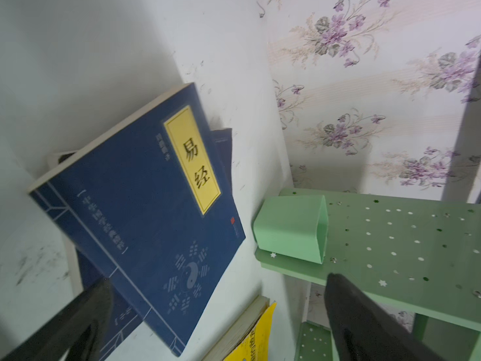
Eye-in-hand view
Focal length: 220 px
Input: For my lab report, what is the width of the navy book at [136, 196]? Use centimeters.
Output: Just about 13.1 centimeters.
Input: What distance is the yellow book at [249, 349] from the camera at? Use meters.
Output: That's 0.324 meters.
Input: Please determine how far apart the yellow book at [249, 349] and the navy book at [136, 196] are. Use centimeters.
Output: Around 31.0 centimeters.
